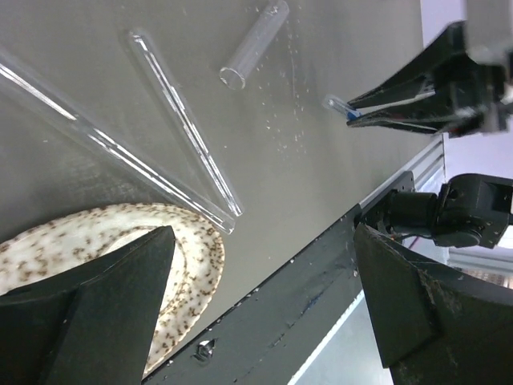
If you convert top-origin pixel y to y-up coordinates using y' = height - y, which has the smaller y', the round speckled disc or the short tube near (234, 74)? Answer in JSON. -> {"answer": "the round speckled disc"}
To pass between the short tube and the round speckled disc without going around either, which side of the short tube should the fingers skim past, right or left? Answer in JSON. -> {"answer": "left"}
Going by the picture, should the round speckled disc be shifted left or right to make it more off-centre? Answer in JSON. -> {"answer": "left"}
